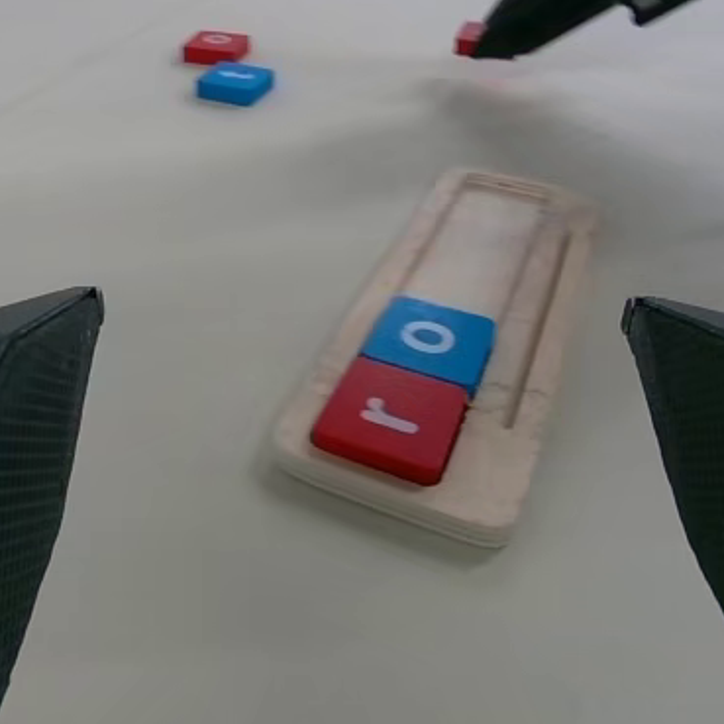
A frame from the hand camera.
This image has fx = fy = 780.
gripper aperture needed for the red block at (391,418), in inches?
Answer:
I'd estimate 1.2 inches.
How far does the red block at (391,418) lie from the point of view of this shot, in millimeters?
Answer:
It's 182 millimeters away.
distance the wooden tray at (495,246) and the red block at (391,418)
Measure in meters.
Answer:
That's roughly 0.099 meters.
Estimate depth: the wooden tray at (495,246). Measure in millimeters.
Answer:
Approximately 260 millimeters.
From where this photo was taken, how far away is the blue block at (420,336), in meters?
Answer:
The camera is 0.207 meters from the blue block at (420,336).
